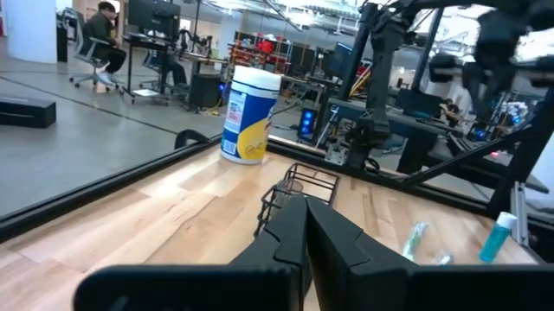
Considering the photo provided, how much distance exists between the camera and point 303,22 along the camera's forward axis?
14.341ft

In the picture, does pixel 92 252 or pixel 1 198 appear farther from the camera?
pixel 1 198

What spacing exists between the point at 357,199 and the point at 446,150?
0.704 meters

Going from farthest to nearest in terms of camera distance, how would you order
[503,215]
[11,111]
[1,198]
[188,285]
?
[11,111]
[1,198]
[503,215]
[188,285]

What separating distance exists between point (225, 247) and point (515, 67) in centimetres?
52.7

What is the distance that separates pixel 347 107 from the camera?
1032 mm

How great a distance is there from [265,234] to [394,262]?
0.031 meters

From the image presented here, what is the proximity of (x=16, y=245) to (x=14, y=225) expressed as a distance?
0.025m

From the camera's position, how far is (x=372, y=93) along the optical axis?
2.297 feet

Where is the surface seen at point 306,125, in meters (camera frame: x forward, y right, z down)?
(3.555, 0.347, -0.416)

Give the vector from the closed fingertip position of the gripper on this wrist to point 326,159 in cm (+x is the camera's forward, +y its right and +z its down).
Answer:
(69.9, 12.6, -1.7)

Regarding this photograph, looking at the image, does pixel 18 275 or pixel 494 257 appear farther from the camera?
pixel 494 257

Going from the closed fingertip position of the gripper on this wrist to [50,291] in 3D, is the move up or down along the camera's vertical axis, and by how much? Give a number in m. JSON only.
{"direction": "down", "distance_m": 0.116}

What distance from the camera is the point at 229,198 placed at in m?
0.519

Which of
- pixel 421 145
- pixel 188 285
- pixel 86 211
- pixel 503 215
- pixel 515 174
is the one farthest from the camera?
pixel 421 145

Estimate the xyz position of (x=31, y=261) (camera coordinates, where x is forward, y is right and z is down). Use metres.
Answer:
(0.304, -0.272, 0.113)

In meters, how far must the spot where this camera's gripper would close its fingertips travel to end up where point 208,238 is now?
0.326

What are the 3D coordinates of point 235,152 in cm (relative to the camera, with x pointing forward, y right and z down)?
(67.7, -10.7, -1.5)

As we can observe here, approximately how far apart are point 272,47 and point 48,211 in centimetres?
437.9

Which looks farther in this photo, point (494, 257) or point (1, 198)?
point (1, 198)

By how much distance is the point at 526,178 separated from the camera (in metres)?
0.667

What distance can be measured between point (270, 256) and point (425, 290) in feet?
0.108

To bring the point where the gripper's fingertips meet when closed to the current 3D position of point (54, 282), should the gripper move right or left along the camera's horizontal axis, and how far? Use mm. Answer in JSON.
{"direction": "left", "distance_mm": 246}

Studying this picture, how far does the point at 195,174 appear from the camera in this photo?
0.576 meters

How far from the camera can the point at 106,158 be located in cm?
231.6

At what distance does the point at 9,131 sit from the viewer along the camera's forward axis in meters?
2.339

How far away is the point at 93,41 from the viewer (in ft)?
11.436
